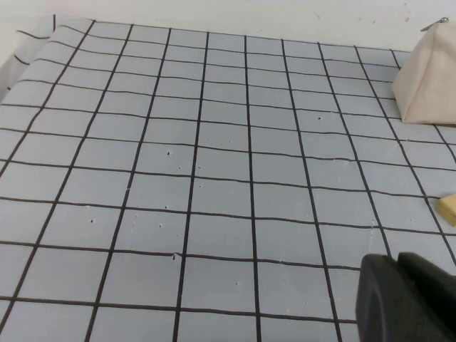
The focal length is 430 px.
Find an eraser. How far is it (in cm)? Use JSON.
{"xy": [447, 209], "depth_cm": 34.8}
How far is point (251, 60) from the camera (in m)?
0.53
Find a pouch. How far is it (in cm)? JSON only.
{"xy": [427, 85], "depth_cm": 42.3}
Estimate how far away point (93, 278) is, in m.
0.28
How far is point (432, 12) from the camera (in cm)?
56.2
